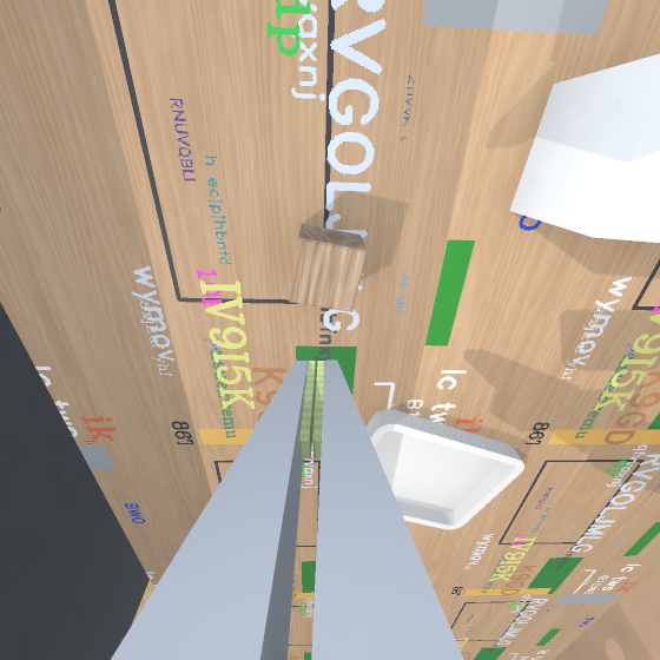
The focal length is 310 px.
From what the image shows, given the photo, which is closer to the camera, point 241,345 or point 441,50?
point 441,50

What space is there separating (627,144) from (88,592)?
1099mm

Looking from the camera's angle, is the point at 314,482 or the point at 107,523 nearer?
the point at 314,482

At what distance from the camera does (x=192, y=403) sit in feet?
0.854

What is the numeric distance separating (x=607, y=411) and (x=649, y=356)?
60mm

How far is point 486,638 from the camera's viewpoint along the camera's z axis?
54.5 centimetres

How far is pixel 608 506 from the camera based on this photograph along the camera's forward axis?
35.2 cm

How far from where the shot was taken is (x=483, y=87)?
16.0cm

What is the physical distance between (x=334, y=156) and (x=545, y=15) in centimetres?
11.4

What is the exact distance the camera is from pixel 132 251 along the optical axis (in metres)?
0.197

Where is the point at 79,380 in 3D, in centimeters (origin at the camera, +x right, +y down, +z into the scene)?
(-19.6, 3.9, 24.5)

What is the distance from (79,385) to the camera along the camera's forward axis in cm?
24.8

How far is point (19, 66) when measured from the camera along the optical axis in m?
0.151

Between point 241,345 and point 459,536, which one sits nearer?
point 241,345

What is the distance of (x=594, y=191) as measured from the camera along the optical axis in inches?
5.23

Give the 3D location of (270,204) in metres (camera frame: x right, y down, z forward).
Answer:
(-0.035, -0.074, 0.185)

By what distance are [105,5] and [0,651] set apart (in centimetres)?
87.4
